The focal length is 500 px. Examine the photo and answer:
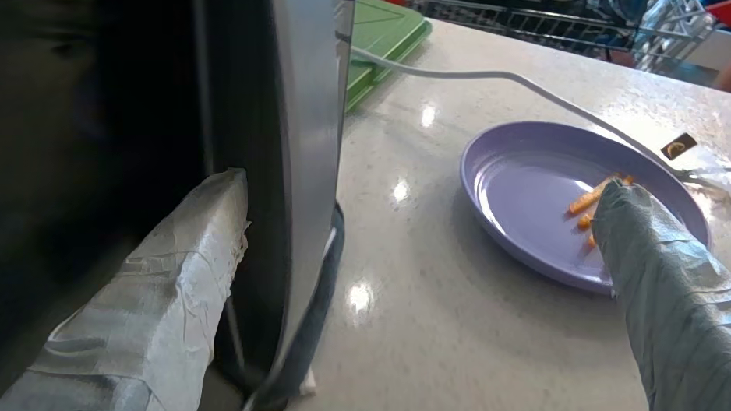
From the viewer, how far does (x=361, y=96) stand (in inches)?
19.86

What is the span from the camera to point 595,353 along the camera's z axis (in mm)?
324

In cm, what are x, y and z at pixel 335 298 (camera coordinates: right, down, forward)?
(-2.0, 6.3, 33.7)

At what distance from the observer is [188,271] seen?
9.2 cm

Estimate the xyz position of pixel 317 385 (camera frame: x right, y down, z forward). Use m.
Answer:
(-0.028, 0.104, 0.286)

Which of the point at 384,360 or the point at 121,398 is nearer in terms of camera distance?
the point at 121,398

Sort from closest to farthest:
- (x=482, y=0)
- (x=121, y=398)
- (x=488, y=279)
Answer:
1. (x=121, y=398)
2. (x=488, y=279)
3. (x=482, y=0)

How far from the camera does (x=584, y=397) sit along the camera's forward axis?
0.974ft

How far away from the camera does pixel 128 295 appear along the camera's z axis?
8.5 cm

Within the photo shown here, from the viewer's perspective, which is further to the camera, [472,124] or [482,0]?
[482,0]

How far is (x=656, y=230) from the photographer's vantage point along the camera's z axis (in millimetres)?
104

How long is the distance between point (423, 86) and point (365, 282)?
0.950ft

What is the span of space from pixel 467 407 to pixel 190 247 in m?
0.235

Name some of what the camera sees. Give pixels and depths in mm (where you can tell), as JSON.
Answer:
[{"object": "green board", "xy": [380, 36], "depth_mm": 576}, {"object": "silver handle strip", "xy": [295, 131]}, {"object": "white cable", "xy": [499, 75]}]

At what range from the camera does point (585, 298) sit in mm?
360

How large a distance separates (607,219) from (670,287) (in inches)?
1.28

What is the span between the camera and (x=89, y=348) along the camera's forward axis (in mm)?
75
